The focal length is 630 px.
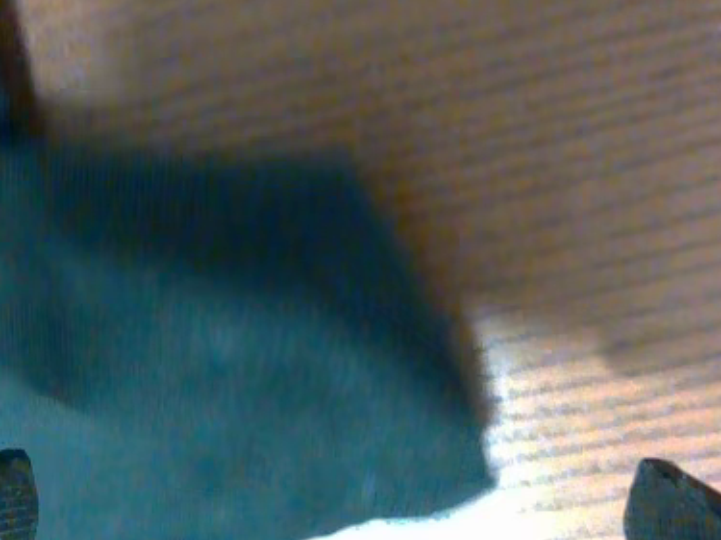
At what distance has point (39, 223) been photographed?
0.370ft

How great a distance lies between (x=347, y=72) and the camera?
106mm

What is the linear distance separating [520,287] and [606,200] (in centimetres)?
2.1

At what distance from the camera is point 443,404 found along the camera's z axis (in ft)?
0.397

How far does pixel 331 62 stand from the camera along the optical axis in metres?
0.106

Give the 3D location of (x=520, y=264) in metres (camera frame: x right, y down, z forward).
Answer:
(0.029, -0.001, 0.115)

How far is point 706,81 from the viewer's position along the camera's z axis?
0.348ft

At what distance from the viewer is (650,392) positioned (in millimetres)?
121

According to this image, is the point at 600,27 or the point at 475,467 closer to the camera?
the point at 600,27

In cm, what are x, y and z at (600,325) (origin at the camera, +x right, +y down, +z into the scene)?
(4.4, 1.0, 11.8)

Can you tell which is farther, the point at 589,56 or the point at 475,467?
the point at 475,467

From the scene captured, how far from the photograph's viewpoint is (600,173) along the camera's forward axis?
110 millimetres

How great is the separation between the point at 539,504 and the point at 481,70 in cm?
8.6

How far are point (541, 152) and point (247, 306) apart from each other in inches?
2.31

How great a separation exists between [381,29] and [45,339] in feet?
0.280

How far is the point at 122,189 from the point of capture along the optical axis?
112mm

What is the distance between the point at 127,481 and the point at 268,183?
0.070 meters

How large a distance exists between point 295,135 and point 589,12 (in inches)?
2.06

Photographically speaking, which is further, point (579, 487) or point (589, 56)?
point (579, 487)

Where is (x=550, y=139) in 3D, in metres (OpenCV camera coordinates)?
(0.033, -0.022, 0.109)

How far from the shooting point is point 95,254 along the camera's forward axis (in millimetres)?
114
